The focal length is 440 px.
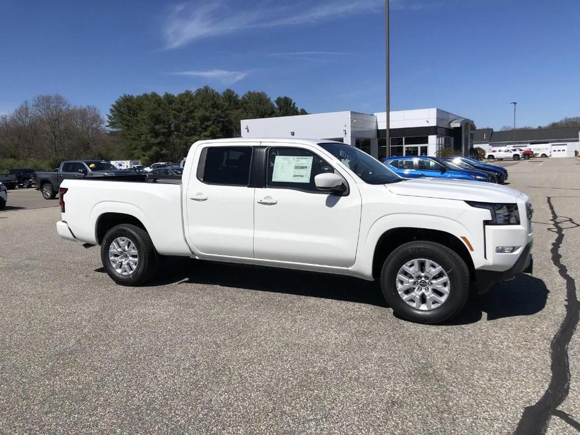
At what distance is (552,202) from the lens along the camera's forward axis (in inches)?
566

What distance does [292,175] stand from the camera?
494 centimetres

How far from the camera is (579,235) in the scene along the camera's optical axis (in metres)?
8.64

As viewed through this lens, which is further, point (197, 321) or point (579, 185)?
point (579, 185)

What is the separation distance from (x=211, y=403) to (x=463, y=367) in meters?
1.97

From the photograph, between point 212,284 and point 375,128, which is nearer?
point 212,284

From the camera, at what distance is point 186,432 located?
278 cm

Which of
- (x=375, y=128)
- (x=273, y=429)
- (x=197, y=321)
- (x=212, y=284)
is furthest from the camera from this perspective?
(x=375, y=128)

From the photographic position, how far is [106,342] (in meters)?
4.12

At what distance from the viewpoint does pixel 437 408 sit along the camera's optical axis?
9.80 feet

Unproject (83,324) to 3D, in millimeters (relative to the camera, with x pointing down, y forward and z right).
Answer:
(1105, 4566, -2126)

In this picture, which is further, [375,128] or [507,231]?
[375,128]

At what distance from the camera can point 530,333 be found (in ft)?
13.6

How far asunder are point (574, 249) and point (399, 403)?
6.06m

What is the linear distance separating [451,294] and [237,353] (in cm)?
206

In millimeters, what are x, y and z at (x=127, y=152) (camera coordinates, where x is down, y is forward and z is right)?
(-9276, 63531, -23212)

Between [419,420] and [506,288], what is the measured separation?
10.6ft

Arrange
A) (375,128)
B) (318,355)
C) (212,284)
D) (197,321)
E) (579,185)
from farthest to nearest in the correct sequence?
1. (375,128)
2. (579,185)
3. (212,284)
4. (197,321)
5. (318,355)

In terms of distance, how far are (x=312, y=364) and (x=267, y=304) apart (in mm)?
1528

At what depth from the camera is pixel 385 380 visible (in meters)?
3.36

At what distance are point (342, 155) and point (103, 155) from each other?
6765cm

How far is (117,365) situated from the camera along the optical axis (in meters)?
3.68

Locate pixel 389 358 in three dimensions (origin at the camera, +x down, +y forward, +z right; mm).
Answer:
(1178, 3703, 831)
